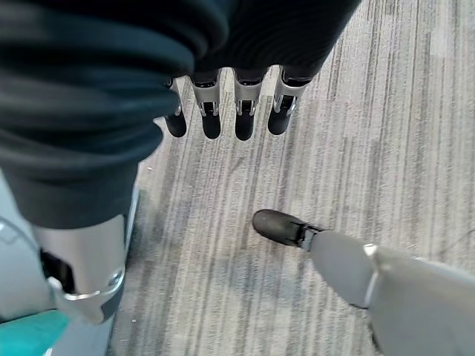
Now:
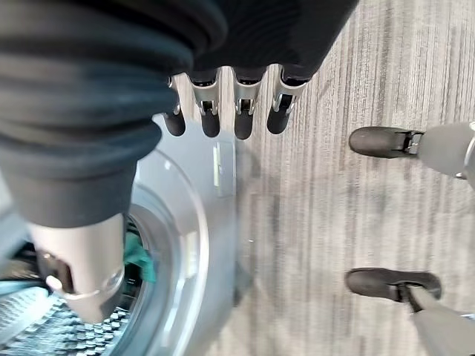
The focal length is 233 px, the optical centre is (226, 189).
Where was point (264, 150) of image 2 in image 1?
[171, 212]
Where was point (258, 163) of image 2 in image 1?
[161, 226]
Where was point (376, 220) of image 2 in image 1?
[270, 310]
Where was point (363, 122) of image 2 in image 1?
[266, 203]
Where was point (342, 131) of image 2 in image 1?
[248, 209]
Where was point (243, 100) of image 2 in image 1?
on the gripper
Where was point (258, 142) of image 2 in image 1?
[166, 203]
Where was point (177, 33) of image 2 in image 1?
on the gripper
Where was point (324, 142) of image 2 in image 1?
[230, 216]
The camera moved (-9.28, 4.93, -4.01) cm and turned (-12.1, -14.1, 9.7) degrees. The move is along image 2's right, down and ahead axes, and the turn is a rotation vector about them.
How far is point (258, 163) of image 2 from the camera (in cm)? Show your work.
Same point in image 1: (161, 226)
Lens distortion: small
Corrected for the turn = (161, 226) rotated by (12.1, 14.1, -9.7) degrees = (223, 181)
Shift in x = 223 − 258 = -35 px
Pixels from centre = 223 − 226 = -3 px
Depth = (focal length × move right − pixels from centre × move ahead) / shift = (233 × (-9.28) − (-3) × (-4.01)) / (-35) = (-2162.24 − 12.03) / (-35) = -2174.27 / (-35) = 62.1 cm
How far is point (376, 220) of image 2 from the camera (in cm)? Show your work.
Same point in image 1: (270, 310)
Lens distortion: small
Corrected for the turn = (270, 310) rotated by (12.1, 14.1, -9.7) degrees = (344, 247)
Shift in x = 344 − 376 = -32 px
Pixels from centre = 344 − 226 = 118 px
Depth = (focal length × move right − pixels from centre × move ahead) / shift = (233 × (-9.28) − 118 × (-4.01)) / (-32) = (-2162.24 − (-473.18)) / (-32) = -1689.06 / (-32) = 52.8 cm
